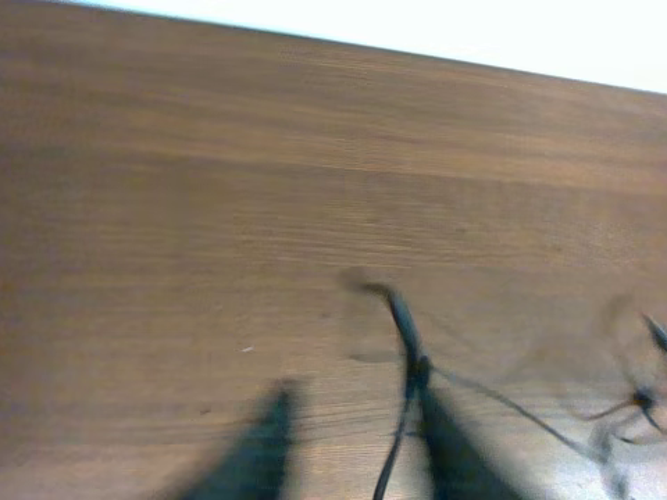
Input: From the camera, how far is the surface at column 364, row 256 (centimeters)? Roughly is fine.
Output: approx. 47 cm
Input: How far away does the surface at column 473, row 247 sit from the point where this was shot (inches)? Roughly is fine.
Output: approx. 20 in
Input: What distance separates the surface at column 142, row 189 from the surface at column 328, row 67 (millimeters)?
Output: approx. 237 mm
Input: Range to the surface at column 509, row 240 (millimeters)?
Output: approx. 509 mm
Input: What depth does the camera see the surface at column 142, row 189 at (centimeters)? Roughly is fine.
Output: approx. 45 cm
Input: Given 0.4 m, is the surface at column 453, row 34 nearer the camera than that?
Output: no
